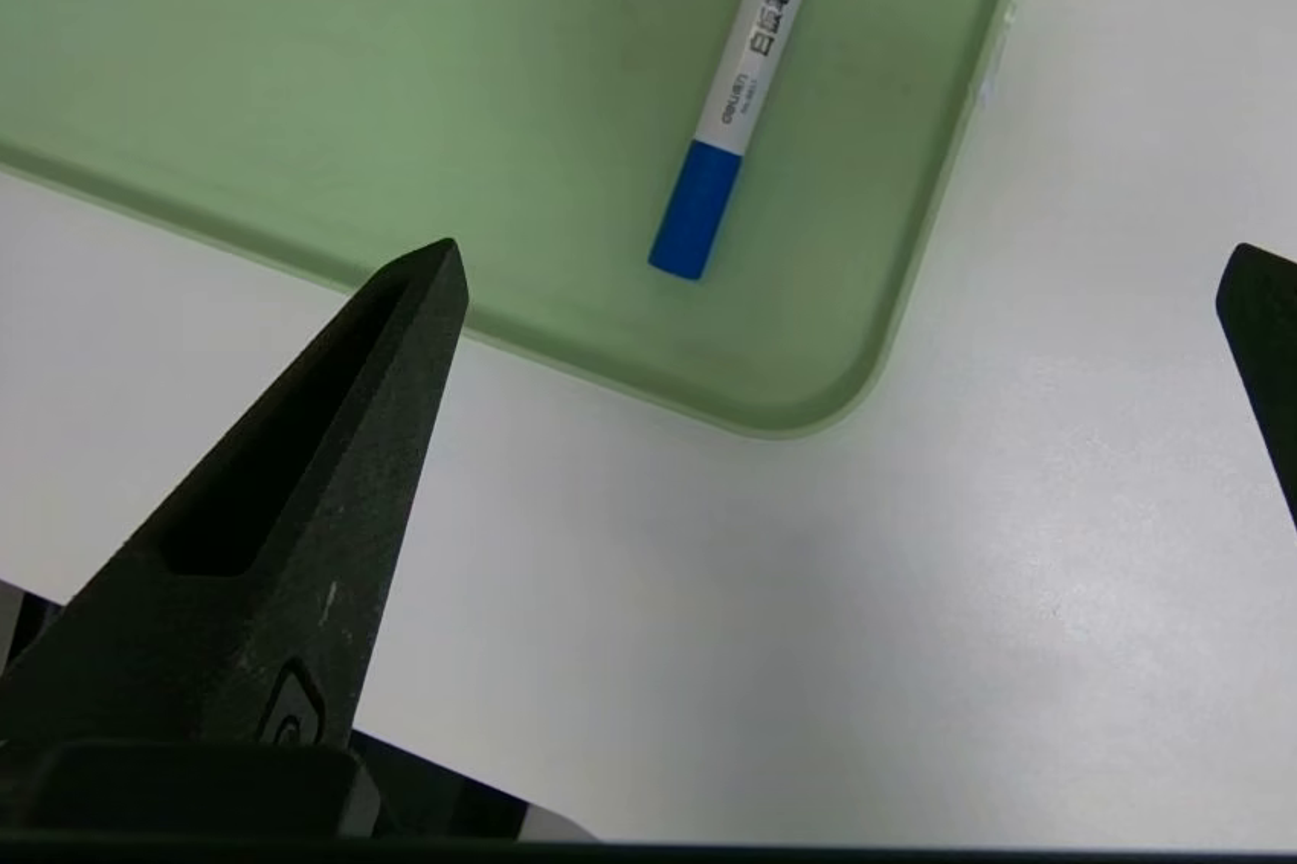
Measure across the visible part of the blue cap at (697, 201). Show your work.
True size ≈ 3.8 cm
Edge pixels: (672, 274), (716, 147)
Apparent size = √((716 - 672)² + (274 - 147)²) = 134 px
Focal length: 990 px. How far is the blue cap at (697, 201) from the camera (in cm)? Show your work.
Distance from the camera = focal length × true size / apparent size = 990 × 3.8 / 134 = 28.1 cm
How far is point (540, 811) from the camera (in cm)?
32.2
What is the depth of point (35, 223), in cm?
33.2
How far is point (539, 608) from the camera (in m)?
0.313
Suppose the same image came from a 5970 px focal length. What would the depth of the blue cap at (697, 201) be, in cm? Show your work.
Distance from the camera = focal length × true size / apparent size = 5970 × 3.8 / 134 = 169.3 cm
